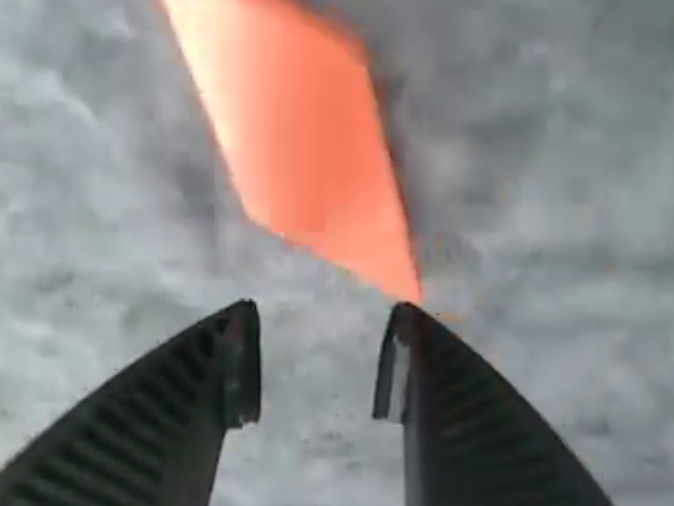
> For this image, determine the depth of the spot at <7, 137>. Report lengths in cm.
13.1
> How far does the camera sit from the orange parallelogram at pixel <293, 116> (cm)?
12.1
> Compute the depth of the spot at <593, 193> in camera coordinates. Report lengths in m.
0.136
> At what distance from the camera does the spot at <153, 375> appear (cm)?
10.9
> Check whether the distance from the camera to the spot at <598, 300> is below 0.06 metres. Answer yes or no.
No.
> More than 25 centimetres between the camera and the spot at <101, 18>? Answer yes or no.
No.
